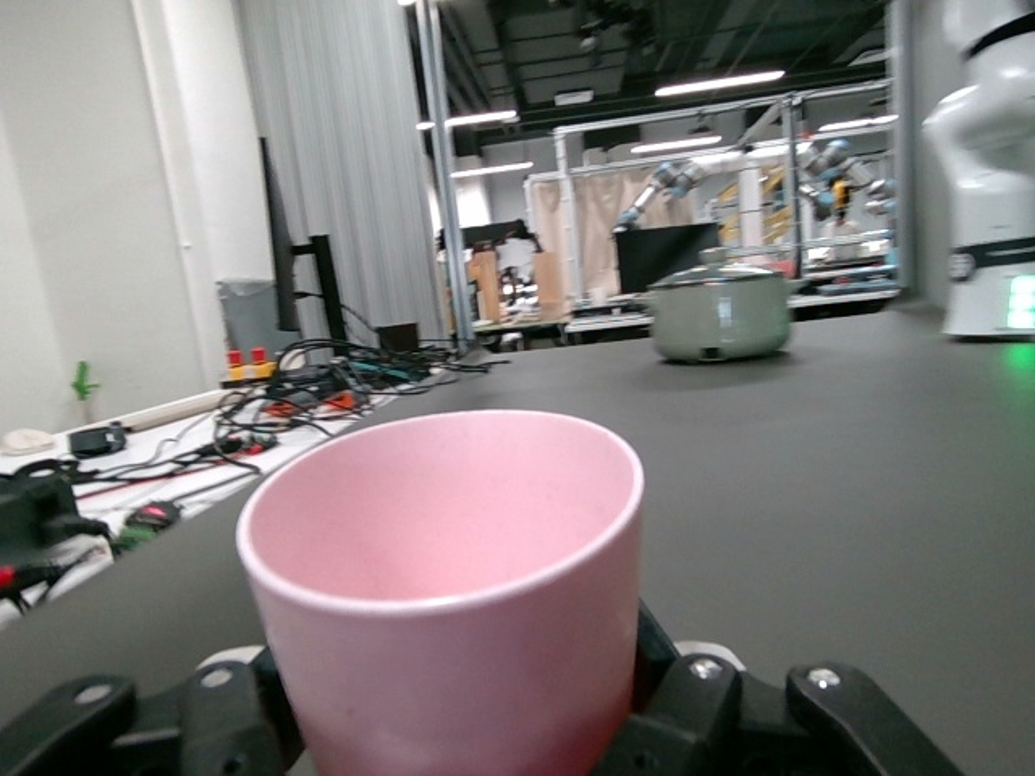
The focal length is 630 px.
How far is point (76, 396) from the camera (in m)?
2.55
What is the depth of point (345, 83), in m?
2.74
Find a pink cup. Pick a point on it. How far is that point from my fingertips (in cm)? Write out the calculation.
Where the fingertips would meet: pixel (483, 631), depth ≈ 16.4 cm
Pink cup: pixel (439, 558), depth ≈ 14.0 cm
Ahead = object depth − fingertip depth = 14.0 − 16.4 = -2.4 cm
Right of the fingertips ≈ -0.8 cm
Down from the fingertips ≈ -2.6 cm
Total distance = √(ahead² + right² + down²) = √((-2.4)² + (-0.8)² + (-2.6)²) = 3.6 cm
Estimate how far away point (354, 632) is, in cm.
7.8
